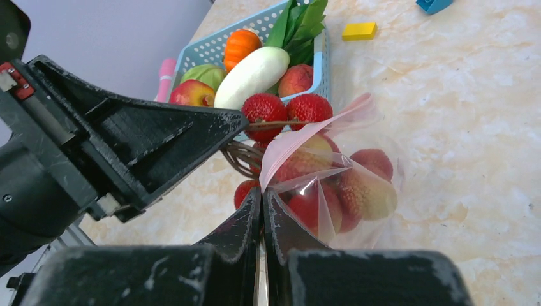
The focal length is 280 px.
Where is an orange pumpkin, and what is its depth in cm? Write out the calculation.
Location: (243, 44)
Edges: (224, 58), (255, 33)
Size in the image = sqrt((255 - 224)^2 + (58 - 33)^2) = 40 px
Actual size: about 6.6 cm
Distance from the camera = focal length * actual size / size in the image = 280 * 6.6 / 40 = 46.2 cm
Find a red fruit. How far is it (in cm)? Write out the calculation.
Location: (309, 106)
Edges: (287, 108), (331, 108)
Size in the image = 331 - 287 = 44 px
Actual size: about 3.2 cm
Distance from the camera = focal length * actual size / size in the image = 280 * 3.2 / 44 = 20.4 cm
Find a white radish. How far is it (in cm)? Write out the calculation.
Location: (258, 71)
Edges: (214, 103), (286, 51)
Size in the image = sqrt((286 - 214)^2 + (103 - 51)^2) = 89 px
Actual size: about 12.4 cm
Distance from the camera = focal length * actual size / size in the image = 280 * 12.4 / 89 = 39.0 cm
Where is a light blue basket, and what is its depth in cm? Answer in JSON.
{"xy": [203, 52], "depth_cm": 54.9}
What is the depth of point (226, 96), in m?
0.387
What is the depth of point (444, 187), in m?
0.296
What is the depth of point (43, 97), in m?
0.140
